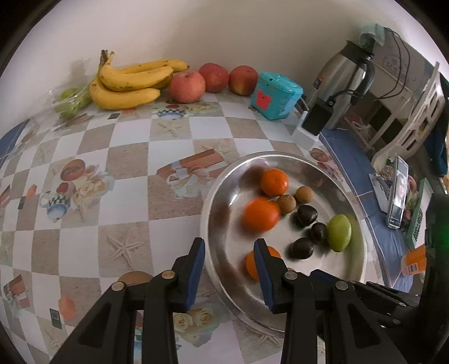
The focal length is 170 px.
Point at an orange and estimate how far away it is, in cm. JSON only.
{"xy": [275, 180], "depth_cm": 20.9}
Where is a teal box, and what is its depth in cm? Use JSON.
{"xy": [275, 96], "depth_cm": 28.3}
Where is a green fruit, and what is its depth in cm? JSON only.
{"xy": [339, 229], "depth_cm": 19.2}
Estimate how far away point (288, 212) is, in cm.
20.9
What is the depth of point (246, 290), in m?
0.162
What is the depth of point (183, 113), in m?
0.281
